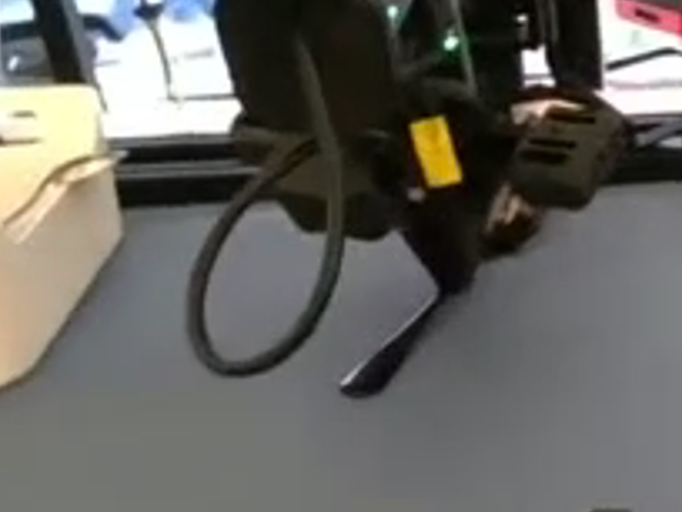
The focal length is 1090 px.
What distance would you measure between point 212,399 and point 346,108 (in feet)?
0.543

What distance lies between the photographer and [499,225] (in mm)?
597

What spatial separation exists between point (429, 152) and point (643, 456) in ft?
0.476

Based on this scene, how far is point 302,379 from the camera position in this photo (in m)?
0.501

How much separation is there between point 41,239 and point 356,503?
8.82 inches

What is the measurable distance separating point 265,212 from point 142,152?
0.116m

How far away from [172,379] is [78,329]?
7.8 cm

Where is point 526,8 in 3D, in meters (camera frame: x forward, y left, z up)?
(0.611, -0.104, 0.138)

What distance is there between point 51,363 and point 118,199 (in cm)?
17.5

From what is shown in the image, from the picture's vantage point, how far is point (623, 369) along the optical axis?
465 millimetres

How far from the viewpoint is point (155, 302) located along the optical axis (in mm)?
589

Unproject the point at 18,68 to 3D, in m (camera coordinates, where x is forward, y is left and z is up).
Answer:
(2.715, 0.682, 0.405)

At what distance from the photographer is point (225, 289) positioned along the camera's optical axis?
23.19 inches

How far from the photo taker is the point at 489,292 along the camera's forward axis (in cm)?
54.3

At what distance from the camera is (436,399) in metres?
0.469

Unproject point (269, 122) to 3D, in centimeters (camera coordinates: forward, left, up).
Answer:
(40.6, 2.2, 4.6)

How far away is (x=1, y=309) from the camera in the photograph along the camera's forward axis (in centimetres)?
52.4

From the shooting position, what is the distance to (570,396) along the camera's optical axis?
454mm
